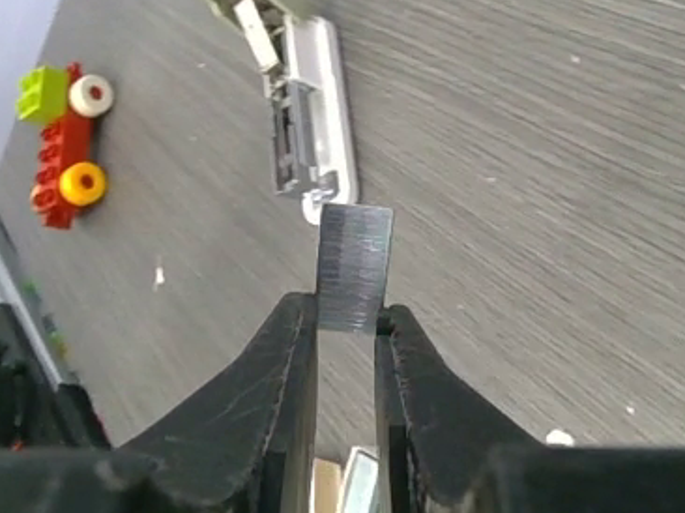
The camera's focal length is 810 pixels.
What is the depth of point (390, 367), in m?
0.105
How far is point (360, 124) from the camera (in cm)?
36.8
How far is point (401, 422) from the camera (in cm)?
8.7
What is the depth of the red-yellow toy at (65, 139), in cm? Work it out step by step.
True size ≈ 11.1 cm
Opposite edges: (65, 70), (65, 229)
Size in pixels = 229 - 70 = 159 px
Depth = focal length × true size / size in pixels = 810 × 11.1 / 159 = 56.5 cm
